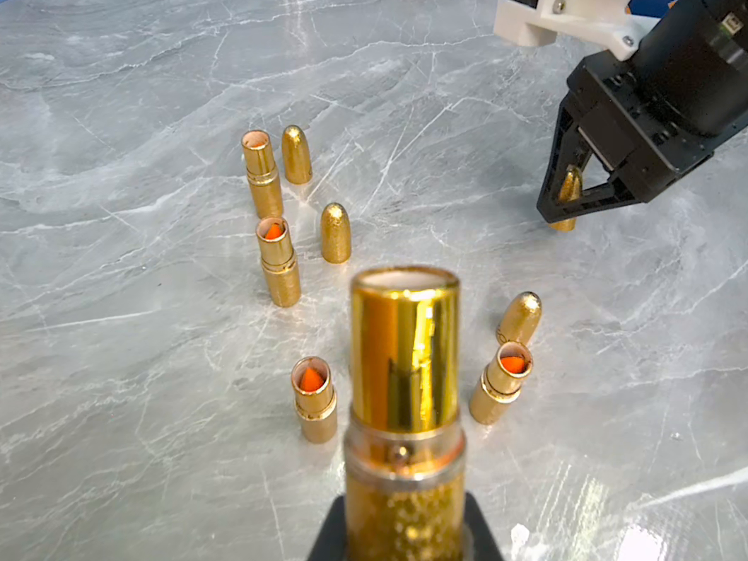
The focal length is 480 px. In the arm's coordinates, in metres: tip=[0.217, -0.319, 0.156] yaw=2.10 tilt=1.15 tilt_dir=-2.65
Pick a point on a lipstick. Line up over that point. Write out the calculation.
Lipstick: pixel (403, 390)
Spot straight below the gripper: (406, 516)
Error right in the picture ≈ -0.005 m
Error up in the picture ≈ 0.006 m
Picture right, in the arm's axes = (cos(yaw), sin(yaw)) = (cos(2.10), sin(2.10)) = (-0.505, 0.863)
Picture up, in the arm's axes = (-sin(yaw), cos(yaw)) = (-0.863, -0.505)
Move = error right * picture right + error up * picture up = -0.005 * (-0.505, 0.863) + 0.006 * (-0.863, -0.505) = (-0.003, -0.007) m
Target = tip + move = (0.217, -0.319) + (-0.003, -0.007) = (0.214, -0.326) m
Distance to move = sqrt((-0.003)^2 + (-0.007)^2) = 0.008 m
Lined up before moving (within 0.02 m)? 0.008 < 0.02, so yes
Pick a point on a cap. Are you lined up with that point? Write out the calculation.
Cap: pixel (570, 186)
Spot straight below the gripper: (406, 516)
Error right in the picture ≈ 0.109 m
Error up in the picture ≈ 0.190 m
Picture right, in the arm's axes = (cos(yaw), sin(yaw)) = (cos(2.10), sin(2.10)) = (-0.505, 0.863)
Picture up, in the arm's axes = (-sin(yaw), cos(yaw)) = (-0.863, -0.505)
Move = error right * picture right + error up * picture up = 0.109 * (-0.505, 0.863) + 0.190 * (-0.863, -0.505) = (-0.219, -0.002) m
Target = tip + move = (0.217, -0.319) + (-0.219, -0.002) = (-0.002, -0.321) m
Distance to move = sqrt((-0.219)^2 + (-0.002)^2) = 0.219 m
Lined up (within 0.02 m)? 0.219 >= 0.02, so no
